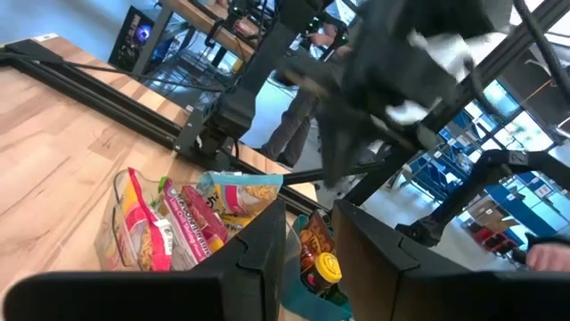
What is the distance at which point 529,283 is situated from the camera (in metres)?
0.035

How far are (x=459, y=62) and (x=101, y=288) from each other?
0.936 ft

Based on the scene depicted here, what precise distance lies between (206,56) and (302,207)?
8.489 feet

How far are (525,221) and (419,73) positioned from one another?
5.044 metres

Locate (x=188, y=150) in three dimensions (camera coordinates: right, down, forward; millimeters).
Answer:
(-204, -27, 599)

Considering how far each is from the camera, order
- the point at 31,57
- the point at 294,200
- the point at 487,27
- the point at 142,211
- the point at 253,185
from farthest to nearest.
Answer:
the point at 294,200 > the point at 31,57 > the point at 253,185 > the point at 142,211 > the point at 487,27

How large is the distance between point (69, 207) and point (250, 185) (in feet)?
0.815

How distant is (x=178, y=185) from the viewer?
0.376m

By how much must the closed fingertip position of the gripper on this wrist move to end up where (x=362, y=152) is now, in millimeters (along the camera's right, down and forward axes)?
(65, -29, 176)

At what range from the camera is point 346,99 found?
0.262 meters

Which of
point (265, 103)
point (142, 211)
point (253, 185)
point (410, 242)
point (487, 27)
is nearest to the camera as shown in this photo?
point (410, 242)

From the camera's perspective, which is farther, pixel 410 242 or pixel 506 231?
pixel 506 231

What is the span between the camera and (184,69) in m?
2.523

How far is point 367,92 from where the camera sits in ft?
0.857

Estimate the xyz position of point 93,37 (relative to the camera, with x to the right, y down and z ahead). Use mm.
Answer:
(-1622, -1057, 2388)

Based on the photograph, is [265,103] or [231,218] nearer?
[231,218]

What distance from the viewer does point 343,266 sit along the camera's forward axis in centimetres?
9.2

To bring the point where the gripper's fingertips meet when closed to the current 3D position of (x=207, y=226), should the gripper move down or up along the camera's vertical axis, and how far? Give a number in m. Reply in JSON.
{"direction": "down", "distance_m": 0.061}

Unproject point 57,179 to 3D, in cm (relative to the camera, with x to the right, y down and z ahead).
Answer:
(-32.5, 2.3, 40.4)

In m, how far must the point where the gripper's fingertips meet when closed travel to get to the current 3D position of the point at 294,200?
0.636

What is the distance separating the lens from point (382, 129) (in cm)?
28.0

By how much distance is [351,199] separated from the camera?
699mm

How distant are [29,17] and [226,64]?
5.179 ft

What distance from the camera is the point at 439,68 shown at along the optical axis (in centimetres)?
22.8

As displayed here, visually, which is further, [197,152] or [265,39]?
[197,152]

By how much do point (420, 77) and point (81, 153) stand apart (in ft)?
1.634

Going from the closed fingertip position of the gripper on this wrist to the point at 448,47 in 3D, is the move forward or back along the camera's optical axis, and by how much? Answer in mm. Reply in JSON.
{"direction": "forward", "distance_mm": 126}
